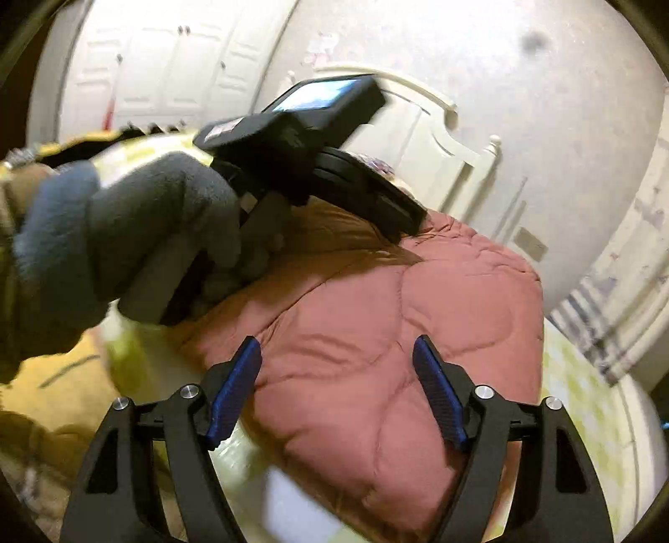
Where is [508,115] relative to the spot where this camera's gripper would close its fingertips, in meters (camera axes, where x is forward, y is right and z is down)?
(0.729, 0.850, -0.832)

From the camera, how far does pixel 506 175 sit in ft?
3.19

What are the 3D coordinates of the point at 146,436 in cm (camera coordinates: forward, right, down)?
(5.7, -6.4, 5.4)

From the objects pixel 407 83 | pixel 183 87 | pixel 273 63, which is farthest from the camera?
pixel 273 63

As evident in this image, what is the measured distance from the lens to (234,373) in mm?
85

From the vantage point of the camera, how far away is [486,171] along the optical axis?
0.98 meters

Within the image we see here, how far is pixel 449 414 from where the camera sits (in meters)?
0.07

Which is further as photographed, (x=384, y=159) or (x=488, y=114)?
(x=384, y=159)

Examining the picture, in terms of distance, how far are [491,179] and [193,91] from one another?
6.902 feet

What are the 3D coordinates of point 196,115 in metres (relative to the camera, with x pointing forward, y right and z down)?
(1.528, -1.105, -1.290)

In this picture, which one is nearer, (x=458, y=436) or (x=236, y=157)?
(x=458, y=436)

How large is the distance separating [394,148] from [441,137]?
0.28m

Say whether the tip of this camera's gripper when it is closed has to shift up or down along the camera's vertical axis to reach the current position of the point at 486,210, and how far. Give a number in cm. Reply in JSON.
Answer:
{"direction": "up", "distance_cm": 36.8}

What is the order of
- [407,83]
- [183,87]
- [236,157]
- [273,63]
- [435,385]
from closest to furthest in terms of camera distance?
[435,385], [236,157], [407,83], [183,87], [273,63]

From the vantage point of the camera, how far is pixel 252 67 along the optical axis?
1534 mm

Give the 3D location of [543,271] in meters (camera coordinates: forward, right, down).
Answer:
(0.955, 1.017, -0.026)

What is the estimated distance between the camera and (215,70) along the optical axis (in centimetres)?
135.1

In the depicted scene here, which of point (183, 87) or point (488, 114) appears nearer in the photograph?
point (488, 114)

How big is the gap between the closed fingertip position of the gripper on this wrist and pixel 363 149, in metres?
1.50

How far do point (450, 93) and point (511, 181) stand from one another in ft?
1.86

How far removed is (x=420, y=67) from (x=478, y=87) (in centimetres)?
37.2

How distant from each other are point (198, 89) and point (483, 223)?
7.095ft

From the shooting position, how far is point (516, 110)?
0.82m

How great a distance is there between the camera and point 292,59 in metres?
1.55

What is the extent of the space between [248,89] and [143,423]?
2.40 meters

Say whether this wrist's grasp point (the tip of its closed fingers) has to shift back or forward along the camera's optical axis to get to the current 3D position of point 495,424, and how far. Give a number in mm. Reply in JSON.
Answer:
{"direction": "back", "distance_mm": 73}

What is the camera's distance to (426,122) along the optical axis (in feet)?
3.64
